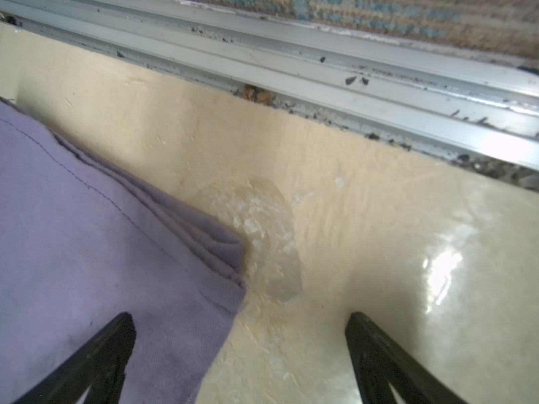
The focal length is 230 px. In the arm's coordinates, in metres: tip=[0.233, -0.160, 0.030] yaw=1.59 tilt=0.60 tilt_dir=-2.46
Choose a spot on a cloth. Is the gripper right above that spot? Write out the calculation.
Cloth: at (93, 247)
Where the gripper would land: (257, 308)
Offset right in the picture ≈ -0.107 m
Offset up in the picture ≈ 0.022 m
Picture right, in the arm's axes = (cos(yaw), sin(yaw)) = (cos(1.59), sin(1.59)) = (-0.019, 1.000)
Picture up, in the arm's axes = (-sin(yaw), cos(yaw)) = (-1.000, -0.019)
Move = offset right · picture right + offset up · picture up = -0.107 · (-0.019, 1.000) + 0.022 · (-1.000, -0.019) = (-0.020, -0.107) m
New position = tip + move = (0.233, -0.160) + (-0.020, -0.107) = (0.213, -0.267) m
Length of the move = √((-0.020)² + (-0.107)²) = 0.109 m
Lined up (within 0.02 m)? 0.109 ≥ 0.02, so no
